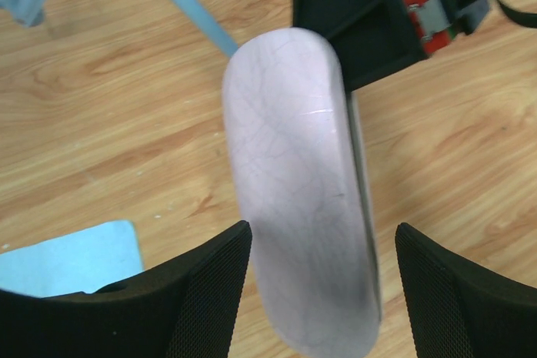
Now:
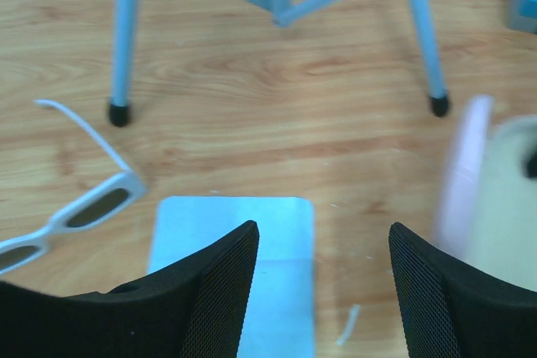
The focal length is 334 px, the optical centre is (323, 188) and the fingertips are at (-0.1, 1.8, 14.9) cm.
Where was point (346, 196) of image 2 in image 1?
[170, 202]
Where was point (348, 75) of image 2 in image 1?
[143, 64]
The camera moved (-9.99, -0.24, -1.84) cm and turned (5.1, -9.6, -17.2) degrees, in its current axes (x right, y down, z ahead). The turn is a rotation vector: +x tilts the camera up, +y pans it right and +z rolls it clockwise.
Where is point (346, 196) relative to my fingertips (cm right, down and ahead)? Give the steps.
In image 1: (170, 202)
Lens distortion: small
Corrected for the turn = (170, 202) rotated by (-5.1, 9.6, 17.2) degrees = (231, 195)
Disparity in x = 231 - 346 = -115 px
Pixels from centre = 231 - 323 = -92 px
Depth = (focal length * move right - pixels from centre * move ahead) / disparity = (334 * (-9.99) - (-92) * (-1.84)) / (-115) = (-3336.66 - 169.28) / (-115) = -3505.94 / (-115) = 30.5 cm
Right of the camera = (x - centre x) * depth / focal length = (346 - 323) * 30.5 / 334 = 2.1 cm
Down from the camera = (y - centre y) * depth / focal length = (196 - 188) * 30.5 / 334 = 0.7 cm
Offset = (right, down, depth) - fingertips = (2.1, 0.7, 30.5) - (-0.1, 1.8, 14.9) = (2.2, -1.1, 15.6) cm
Would the fingertips close on that exact spot? no
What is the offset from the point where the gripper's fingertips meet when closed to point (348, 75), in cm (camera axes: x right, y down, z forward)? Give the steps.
In image 1: (143, 64)
Lens distortion: small
Corrected for the turn = (143, 64) rotated by (-5.1, 9.6, 17.2) degrees = (249, 68)
Disparity in x = 249 - 348 = -99 px
Pixels from centre = 249 - 323 = -74 px
Depth = (focal length * move right - pixels from centre * move ahead) / disparity = (334 * (-9.99) - (-74) * (-1.84)) / (-99) = (-3336.66 - 136.16) / (-99) = -3472.82 / (-99) = 35.1 cm
Right of the camera = (x - centre x) * depth / focal length = (348 - 323) * 35.1 / 334 = 2.6 cm
Down from the camera = (y - centre y) * depth / focal length = (75 - 188) * 35.1 / 334 = -11.9 cm
Offset = (right, down, depth) - fingertips = (2.6, -11.9, 35.1) - (-0.1, 1.8, 14.9) = (2.7, -13.7, 20.2) cm
Would the fingertips close on that exact spot? no
